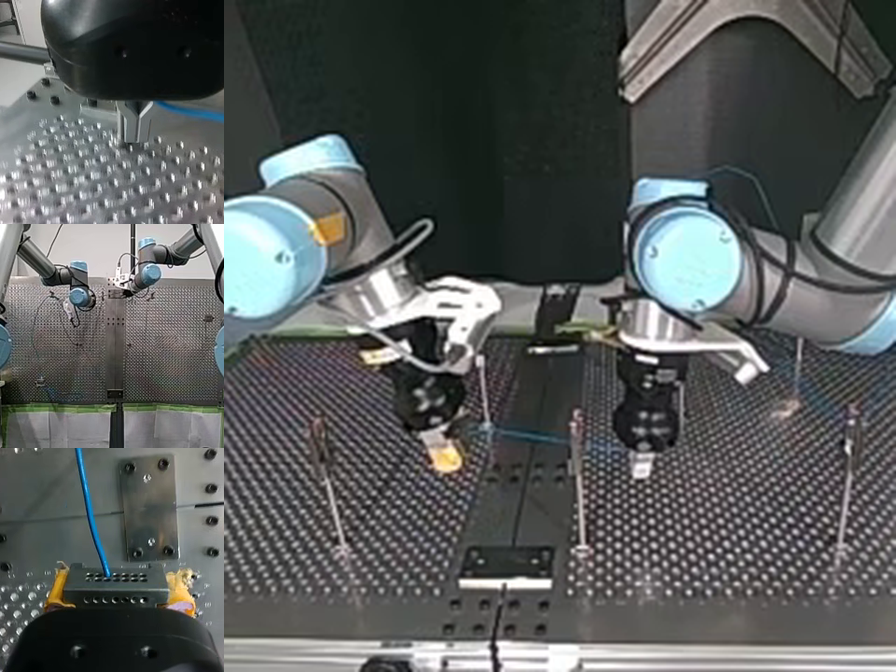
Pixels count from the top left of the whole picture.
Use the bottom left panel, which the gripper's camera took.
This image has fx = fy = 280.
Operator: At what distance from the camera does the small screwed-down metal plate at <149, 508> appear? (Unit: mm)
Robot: 288 mm.
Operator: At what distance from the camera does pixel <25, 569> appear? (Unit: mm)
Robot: 302 mm.
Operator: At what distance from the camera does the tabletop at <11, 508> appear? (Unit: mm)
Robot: 293 mm.
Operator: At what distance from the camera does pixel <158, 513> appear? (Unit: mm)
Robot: 288 mm.
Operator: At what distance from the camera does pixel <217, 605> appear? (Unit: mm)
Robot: 302 mm.
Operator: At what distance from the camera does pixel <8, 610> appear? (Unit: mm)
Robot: 312 mm.
